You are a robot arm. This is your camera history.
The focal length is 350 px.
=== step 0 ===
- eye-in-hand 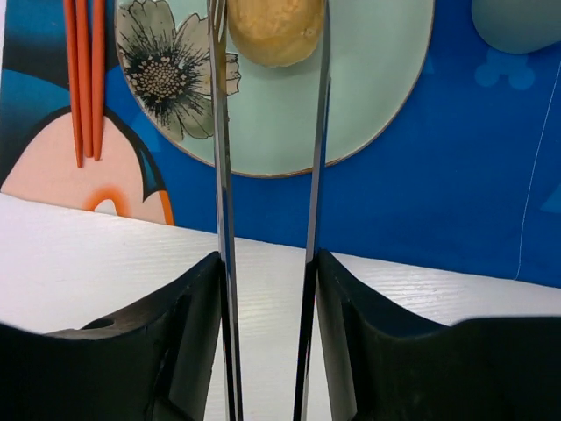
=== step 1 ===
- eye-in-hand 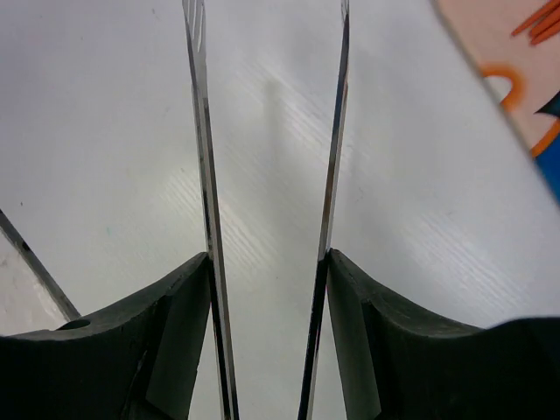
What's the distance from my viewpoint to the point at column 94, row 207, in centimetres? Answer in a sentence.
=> Along the camera's viewing axis, the point at column 94, row 207 is 30.0cm out.
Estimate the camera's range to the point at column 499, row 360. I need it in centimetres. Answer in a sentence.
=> As far as I can tell, the point at column 499, row 360 is 3.8cm from the camera.
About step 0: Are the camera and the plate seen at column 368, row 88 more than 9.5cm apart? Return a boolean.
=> True
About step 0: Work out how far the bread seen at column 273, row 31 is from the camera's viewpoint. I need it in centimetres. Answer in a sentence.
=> Relative to the camera, the bread seen at column 273, row 31 sits at a depth of 18.0cm.
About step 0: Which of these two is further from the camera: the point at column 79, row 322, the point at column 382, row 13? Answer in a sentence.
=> Of the point at column 79, row 322 and the point at column 382, row 13, the camera is farther from the point at column 79, row 322.
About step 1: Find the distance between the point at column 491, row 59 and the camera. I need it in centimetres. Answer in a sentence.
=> The photo places the point at column 491, row 59 at a depth of 23.9cm.
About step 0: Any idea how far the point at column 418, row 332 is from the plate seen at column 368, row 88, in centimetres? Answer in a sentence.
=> The estimated distance from the plate seen at column 368, row 88 to the point at column 418, row 332 is 18.6cm.
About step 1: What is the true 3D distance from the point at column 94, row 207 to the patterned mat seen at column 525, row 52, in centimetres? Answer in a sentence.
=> The vector from the point at column 94, row 207 to the patterned mat seen at column 525, row 52 has a length of 35.3cm.
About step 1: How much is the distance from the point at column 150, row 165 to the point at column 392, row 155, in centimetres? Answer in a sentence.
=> Going straight from the point at column 150, row 165 to the point at column 392, row 155 covers 19.5cm.
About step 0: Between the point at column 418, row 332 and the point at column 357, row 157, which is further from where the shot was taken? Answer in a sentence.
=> From the camera's viewpoint, the farther of the point at column 357, row 157 and the point at column 418, row 332 is the point at column 357, row 157.
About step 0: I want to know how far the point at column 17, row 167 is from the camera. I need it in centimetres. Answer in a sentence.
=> The point at column 17, row 167 appears at a camera distance of 25.7cm.
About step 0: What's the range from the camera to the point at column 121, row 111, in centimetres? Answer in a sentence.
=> The distance from the camera to the point at column 121, row 111 is 24.7cm.
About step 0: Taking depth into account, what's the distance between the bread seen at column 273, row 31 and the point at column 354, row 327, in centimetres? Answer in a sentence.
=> The 3D distance between the bread seen at column 273, row 31 and the point at column 354, row 327 comes to 16.2cm.
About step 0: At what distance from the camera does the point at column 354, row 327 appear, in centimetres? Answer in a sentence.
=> The photo places the point at column 354, row 327 at a depth of 7.4cm.
